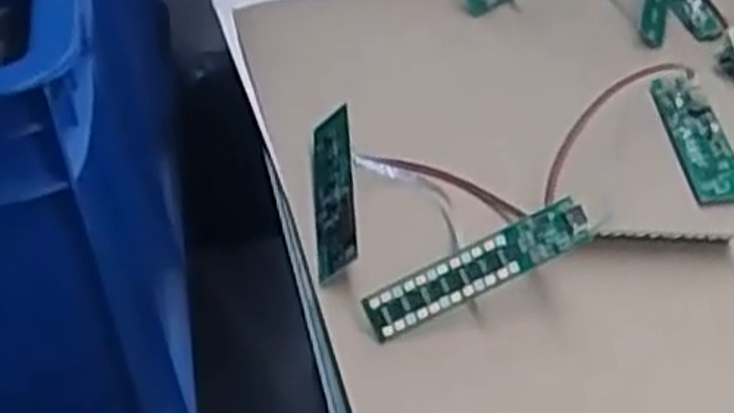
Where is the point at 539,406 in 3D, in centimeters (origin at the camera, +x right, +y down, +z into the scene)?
(6.0, 6.9, 35.9)

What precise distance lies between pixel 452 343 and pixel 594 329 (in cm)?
5.0

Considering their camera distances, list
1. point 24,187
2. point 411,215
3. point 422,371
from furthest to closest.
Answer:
1. point 411,215
2. point 422,371
3. point 24,187

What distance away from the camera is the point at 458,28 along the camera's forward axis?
53.3 cm

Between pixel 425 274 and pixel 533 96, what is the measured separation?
242 mm

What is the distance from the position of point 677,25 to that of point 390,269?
0.23 m

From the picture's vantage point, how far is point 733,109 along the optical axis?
1.483 ft

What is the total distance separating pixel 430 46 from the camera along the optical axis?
1.788 feet

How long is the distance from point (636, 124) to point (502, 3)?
0.14 meters

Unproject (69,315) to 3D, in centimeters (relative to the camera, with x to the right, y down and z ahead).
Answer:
(-10.2, 3.7, 37.4)

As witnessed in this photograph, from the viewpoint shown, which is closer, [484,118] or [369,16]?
[369,16]

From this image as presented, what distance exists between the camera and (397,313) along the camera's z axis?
0.37 meters

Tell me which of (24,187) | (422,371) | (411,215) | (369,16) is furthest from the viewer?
(369,16)

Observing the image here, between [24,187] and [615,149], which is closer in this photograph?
[24,187]

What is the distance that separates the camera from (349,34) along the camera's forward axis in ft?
1.79

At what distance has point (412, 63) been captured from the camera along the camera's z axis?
563 millimetres

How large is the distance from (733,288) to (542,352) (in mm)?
76

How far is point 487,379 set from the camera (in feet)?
1.19

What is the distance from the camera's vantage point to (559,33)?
52.9cm

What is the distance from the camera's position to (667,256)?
38.0 centimetres

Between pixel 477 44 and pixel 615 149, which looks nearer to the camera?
pixel 615 149

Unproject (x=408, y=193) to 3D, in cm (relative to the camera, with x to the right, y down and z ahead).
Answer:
(1.7, -0.5, 42.0)

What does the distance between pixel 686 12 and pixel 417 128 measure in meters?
0.17
